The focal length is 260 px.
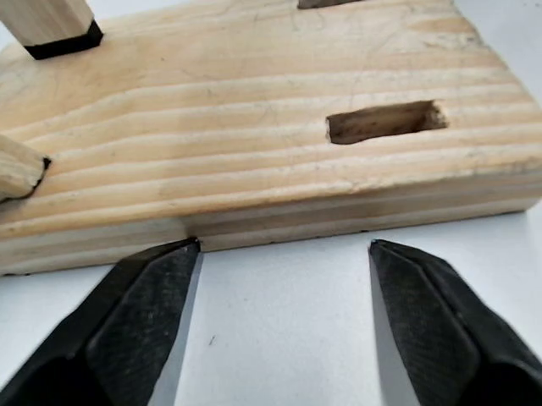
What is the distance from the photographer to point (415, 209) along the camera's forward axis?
0.09m

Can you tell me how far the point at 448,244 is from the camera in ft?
0.32

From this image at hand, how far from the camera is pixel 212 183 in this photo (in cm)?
8.5

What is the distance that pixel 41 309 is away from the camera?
9.9cm

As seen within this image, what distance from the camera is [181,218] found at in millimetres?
84

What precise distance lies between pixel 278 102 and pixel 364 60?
4.0 centimetres

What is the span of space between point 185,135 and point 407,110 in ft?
0.27

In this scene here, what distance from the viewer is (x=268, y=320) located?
0.295ft

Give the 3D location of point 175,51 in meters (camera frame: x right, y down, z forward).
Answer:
(-0.048, -0.080, 0.121)

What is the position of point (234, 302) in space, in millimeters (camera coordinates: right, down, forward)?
(-16, 30, 95)

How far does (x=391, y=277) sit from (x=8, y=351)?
0.447 ft

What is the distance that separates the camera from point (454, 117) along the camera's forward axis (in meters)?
0.09

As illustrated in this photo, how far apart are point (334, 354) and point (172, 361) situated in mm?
54

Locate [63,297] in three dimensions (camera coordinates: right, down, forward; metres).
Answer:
(-0.084, 0.030, 0.101)

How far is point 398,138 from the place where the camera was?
0.09 meters

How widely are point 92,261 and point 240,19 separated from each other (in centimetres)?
13.1

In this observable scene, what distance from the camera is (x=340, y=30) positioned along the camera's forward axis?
11.5cm
